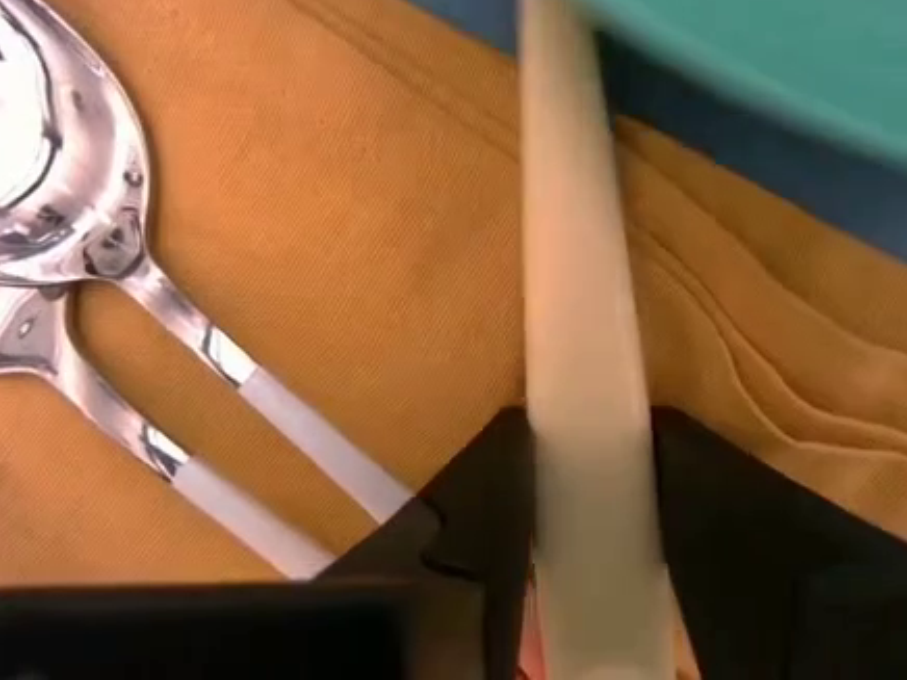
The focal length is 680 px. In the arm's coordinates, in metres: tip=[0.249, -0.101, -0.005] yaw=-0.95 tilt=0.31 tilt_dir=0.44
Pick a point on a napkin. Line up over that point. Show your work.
Napkin: at (373, 244)
Spot straight below the gripper: (583, 430)
Offset right in the picture: about -0.033 m
Offset up in the picture: about 0.030 m
Picture right, in the arm's axes = (cos(yaw), sin(yaw)) = (cos(-0.95), sin(-0.95)) = (0.582, -0.813)
Picture up, in the arm's axes = (-sin(yaw), cos(yaw)) = (0.813, 0.582)
Move = offset right * picture right + offset up * picture up = -0.033 * (0.582, -0.813) + 0.030 * (0.813, 0.582) = (0.005, 0.044) m
Goal = tip + move = (0.249, -0.101) + (0.005, 0.044) = (0.254, -0.057) m
Distance to move = sqrt(0.005^2 + 0.044^2) = 0.044 m
Lined up to begin with (within 0.02 m)? 0.044 >= 0.02, so no
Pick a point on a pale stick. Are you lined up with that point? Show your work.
Pale stick: at (577, 244)
Spot straight below the gripper: (583, 430)
Offset right in the picture: about -0.002 m
Offset up in the picture: about 0.030 m
Picture right, in the arm's axes = (cos(yaw), sin(yaw)) = (cos(-0.95), sin(-0.95)) = (0.582, -0.813)
Picture up, in the arm's axes = (-sin(yaw), cos(yaw)) = (0.813, 0.582)
Move = offset right * picture right + offset up * picture up = -0.002 * (0.582, -0.813) + 0.030 * (0.813, 0.582) = (0.023, 0.019) m
Goal = tip + move = (0.249, -0.101) + (0.023, 0.019) = (0.272, -0.082) m
Distance to move = sqrt(0.023^2 + 0.019^2) = 0.030 m
Lined up (within 0.02 m)? 0.030 >= 0.02, so no
